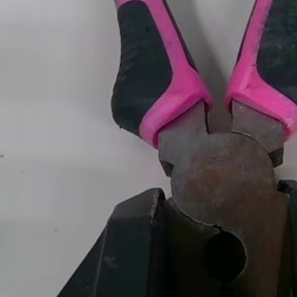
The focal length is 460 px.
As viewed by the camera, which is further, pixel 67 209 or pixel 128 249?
pixel 67 209

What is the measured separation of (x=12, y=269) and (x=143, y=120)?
0.045 metres

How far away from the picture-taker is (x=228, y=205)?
8.5 centimetres

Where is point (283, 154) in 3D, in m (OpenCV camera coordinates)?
(0.028, 0.001, 0.095)

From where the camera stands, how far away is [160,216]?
0.277 ft

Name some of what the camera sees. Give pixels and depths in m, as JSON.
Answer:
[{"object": "pliers", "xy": [210, 146], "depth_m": 0.093}]

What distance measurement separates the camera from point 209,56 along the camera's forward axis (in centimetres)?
12.2

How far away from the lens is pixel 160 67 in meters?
0.104

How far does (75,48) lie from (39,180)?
41 mm

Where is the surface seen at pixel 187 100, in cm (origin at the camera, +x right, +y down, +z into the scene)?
(0.8, -1.0, 9.9)

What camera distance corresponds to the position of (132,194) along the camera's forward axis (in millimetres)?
108

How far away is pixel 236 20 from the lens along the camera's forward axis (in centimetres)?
12.5

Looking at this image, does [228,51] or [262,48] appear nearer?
[262,48]

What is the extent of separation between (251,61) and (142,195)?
0.037 metres

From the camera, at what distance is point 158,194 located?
0.091 metres

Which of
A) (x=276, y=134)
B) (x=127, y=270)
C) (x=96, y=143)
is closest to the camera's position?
(x=127, y=270)

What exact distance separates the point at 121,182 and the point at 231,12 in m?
0.057

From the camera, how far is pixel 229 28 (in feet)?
0.408
